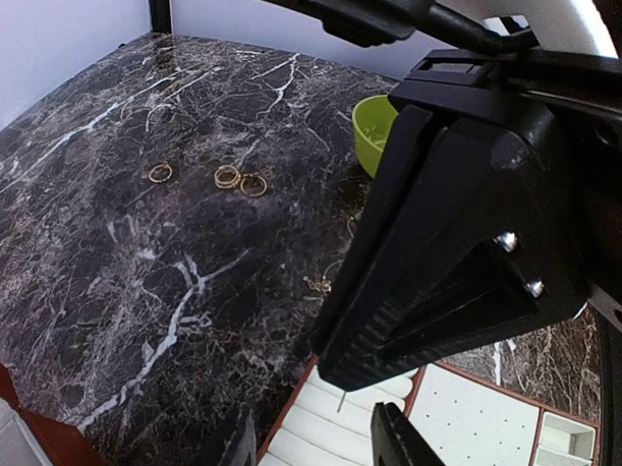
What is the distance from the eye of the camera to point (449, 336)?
0.092m

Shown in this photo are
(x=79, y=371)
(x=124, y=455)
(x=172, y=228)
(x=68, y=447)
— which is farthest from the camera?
(x=172, y=228)

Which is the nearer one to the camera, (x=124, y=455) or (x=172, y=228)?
(x=124, y=455)

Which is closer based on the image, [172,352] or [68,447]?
[68,447]

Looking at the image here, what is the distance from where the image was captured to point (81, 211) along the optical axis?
0.830ft

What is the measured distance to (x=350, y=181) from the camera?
30.8 cm

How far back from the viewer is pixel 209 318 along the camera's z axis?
213 mm

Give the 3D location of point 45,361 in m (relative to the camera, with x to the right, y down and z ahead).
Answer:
(-0.175, 0.084, 0.173)

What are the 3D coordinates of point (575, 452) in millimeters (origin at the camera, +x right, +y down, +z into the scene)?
(192, 157, 166)

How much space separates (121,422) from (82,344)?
5.9cm

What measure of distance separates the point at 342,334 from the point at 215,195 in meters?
0.217

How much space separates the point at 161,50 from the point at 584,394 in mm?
667

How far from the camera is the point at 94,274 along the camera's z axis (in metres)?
0.219

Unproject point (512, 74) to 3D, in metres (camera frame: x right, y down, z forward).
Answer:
(0.048, -0.038, 0.068)

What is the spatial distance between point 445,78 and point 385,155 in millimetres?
28

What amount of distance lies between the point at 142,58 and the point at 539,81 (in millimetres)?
541

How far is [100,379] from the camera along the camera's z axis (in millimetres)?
175

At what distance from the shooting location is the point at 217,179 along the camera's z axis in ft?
0.941

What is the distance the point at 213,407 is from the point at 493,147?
19.0cm

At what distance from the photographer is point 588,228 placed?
63 millimetres

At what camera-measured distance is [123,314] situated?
205 mm

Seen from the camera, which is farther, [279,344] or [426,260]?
[279,344]

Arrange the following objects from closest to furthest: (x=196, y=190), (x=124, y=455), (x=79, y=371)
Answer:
(x=124, y=455) < (x=79, y=371) < (x=196, y=190)
